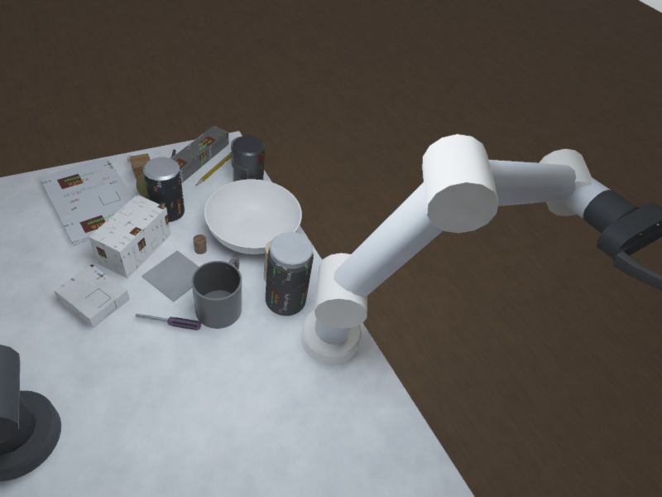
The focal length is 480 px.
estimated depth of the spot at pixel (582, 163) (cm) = 83
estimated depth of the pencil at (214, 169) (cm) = 110
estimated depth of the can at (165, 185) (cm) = 91
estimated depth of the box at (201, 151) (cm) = 109
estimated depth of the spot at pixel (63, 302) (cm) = 83
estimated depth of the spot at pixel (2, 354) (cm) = 60
